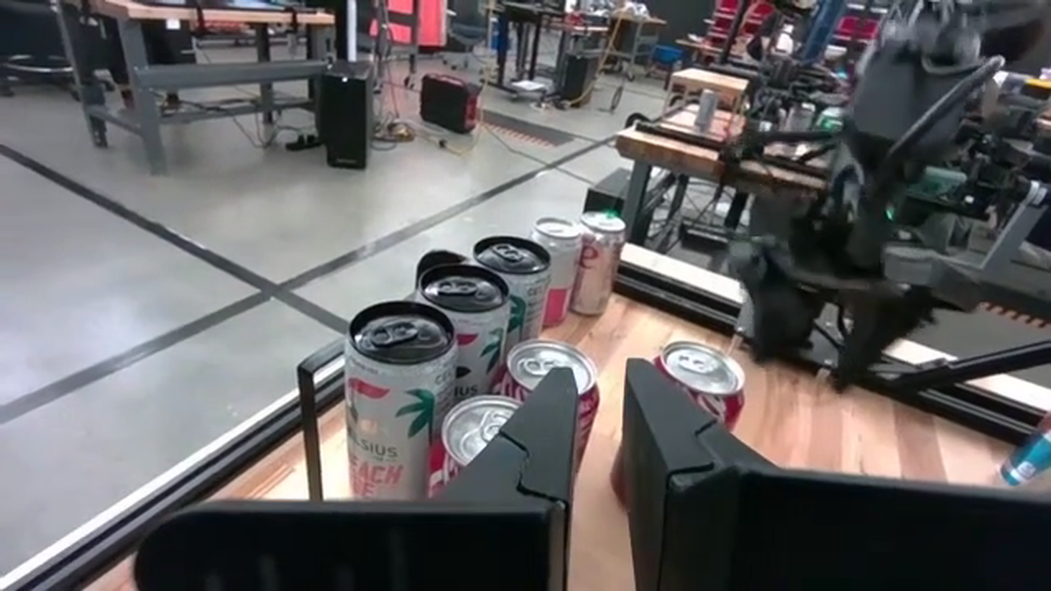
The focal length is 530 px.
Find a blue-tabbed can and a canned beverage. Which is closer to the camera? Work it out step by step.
Blue-tabbed can: pixel (1020, 468), depth ≈ 53.4 cm
Canned beverage: pixel (399, 368), depth ≈ 25.1 cm
Compare the depths: 25.1 < 53.4
Answer: canned beverage
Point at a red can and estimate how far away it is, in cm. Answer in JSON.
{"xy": [537, 355], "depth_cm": 32.6}
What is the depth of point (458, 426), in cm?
26.5
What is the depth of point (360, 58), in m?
4.137
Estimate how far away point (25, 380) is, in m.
1.529
